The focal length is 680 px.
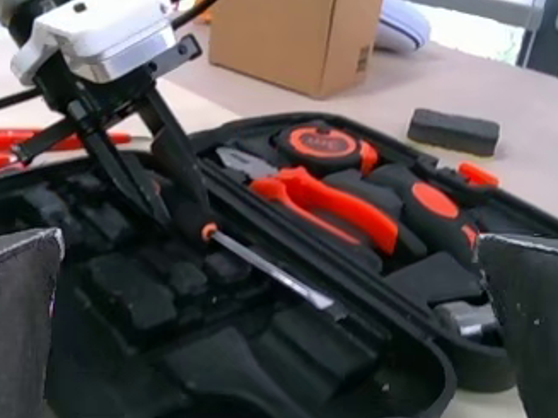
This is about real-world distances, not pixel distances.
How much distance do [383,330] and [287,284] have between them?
0.047 metres

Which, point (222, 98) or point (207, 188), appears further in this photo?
point (222, 98)

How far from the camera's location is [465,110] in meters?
0.642

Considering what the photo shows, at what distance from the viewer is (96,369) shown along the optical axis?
0.264 meters

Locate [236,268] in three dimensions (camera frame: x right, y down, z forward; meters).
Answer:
(-0.020, 0.028, 0.315)

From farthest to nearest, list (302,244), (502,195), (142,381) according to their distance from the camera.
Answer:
(502,195) > (302,244) > (142,381)

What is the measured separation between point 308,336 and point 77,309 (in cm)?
10.2

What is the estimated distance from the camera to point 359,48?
0.652 meters

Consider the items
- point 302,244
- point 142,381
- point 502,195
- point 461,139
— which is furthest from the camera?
point 461,139

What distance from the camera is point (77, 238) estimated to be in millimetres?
329

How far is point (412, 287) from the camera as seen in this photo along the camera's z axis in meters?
0.315

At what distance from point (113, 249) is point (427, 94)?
0.432 meters

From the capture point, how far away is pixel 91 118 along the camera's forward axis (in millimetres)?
321

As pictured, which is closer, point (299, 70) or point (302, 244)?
point (302, 244)

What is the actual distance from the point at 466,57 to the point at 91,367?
0.663 m

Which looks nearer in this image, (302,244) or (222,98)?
(302,244)

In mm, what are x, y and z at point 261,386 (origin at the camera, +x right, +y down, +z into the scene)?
(-7, 67, 253)

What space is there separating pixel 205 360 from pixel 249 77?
446 millimetres

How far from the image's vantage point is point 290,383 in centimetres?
26.6

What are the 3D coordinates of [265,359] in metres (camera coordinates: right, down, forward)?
(-0.006, 0.061, 0.275)

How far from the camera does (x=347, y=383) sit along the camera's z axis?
10.67 inches

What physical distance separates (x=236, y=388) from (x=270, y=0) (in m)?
0.438

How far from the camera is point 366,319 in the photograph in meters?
0.292
